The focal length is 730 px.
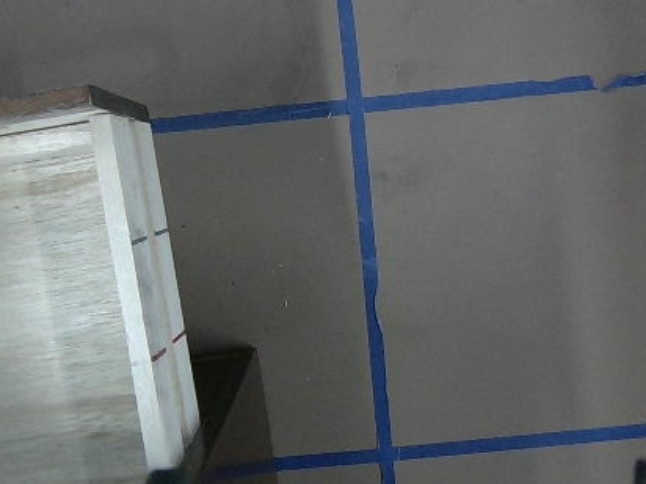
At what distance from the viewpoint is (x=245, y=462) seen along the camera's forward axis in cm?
41.6

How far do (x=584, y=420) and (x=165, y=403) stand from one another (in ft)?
0.999

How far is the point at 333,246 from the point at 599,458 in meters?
0.236

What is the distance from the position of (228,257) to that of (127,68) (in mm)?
138

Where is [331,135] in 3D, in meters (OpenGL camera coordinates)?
(0.006, 0.069, -0.470)

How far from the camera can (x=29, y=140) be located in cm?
33.1

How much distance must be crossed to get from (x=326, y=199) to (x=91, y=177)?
164 millimetres

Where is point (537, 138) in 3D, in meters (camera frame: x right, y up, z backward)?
(0.139, 0.067, -0.465)

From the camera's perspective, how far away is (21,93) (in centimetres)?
47.4

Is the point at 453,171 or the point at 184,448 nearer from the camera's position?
the point at 184,448

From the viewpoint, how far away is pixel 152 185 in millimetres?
358

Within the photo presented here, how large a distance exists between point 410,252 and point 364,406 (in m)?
0.111

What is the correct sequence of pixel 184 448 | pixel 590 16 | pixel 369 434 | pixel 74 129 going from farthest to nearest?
pixel 369 434
pixel 590 16
pixel 184 448
pixel 74 129

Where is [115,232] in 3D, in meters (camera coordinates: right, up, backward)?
(-0.089, 0.004, -0.315)

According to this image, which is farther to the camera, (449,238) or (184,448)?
(449,238)

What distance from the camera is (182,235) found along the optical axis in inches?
19.13

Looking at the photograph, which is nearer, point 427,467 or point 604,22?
point 604,22

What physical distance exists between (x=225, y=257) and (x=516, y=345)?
20.4 cm

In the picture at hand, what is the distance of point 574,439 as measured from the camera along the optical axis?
1.638 feet

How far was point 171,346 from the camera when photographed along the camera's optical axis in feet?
1.153

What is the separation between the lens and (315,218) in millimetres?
480

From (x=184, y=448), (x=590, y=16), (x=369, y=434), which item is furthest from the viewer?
(x=369, y=434)

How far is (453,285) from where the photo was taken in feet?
1.587
